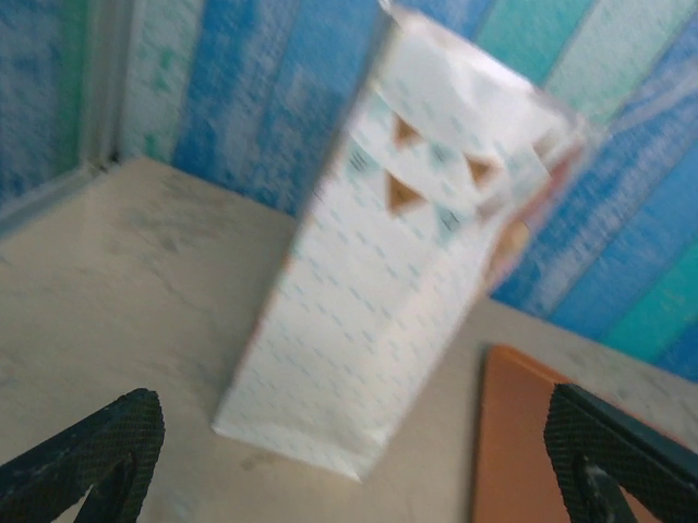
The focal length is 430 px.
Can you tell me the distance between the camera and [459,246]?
178 mm

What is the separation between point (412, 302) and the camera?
19.4 centimetres

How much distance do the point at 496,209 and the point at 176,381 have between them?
25.5 centimetres

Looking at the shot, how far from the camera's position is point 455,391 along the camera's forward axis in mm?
418

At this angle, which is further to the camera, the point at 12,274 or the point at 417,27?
the point at 12,274

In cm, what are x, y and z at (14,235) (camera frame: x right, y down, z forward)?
(-28.4, -2.2, 35.6)

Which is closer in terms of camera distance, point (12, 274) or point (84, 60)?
point (12, 274)

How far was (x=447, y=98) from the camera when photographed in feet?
0.472

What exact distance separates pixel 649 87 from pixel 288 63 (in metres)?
0.406

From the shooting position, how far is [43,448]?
0.221 ft

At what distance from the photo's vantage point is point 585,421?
3.14 inches

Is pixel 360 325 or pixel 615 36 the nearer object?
pixel 360 325

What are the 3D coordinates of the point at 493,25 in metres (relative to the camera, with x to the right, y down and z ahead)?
(0.153, -0.254, 0.452)

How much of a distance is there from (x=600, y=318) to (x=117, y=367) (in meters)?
0.621

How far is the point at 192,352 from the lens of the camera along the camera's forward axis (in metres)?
0.334

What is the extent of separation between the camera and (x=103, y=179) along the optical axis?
0.465 m

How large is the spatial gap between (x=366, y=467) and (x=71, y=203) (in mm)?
370
